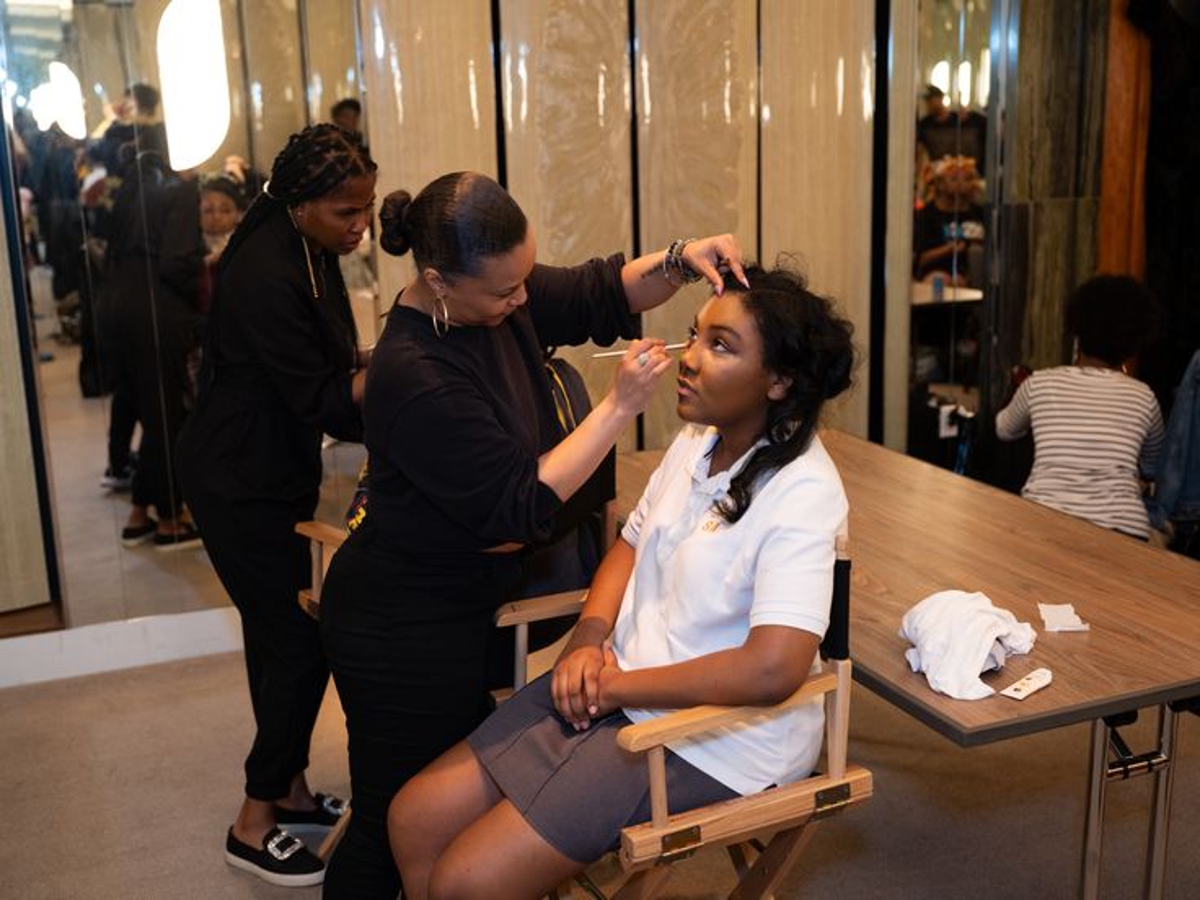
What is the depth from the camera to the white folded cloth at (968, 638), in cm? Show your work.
Edges: (902, 616), (993, 694)
Actual span across the view ≈ 16.7 cm
Apparent span = √((993 − 902)² + (694 − 616)²) = 120 px
Focal length ≈ 1340 px
Depth = focal length × actual span / apparent span = 1340 × 16.7 / 120 = 186.5 cm
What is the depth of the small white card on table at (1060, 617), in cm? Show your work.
Edges: (1042, 624), (1088, 624)
Actual span across the view ≈ 6.9 cm
Apparent span = 1088 − 1042 = 46 px
Depth = focal length × actual span / apparent span = 1340 × 6.9 / 46 = 201.0 cm
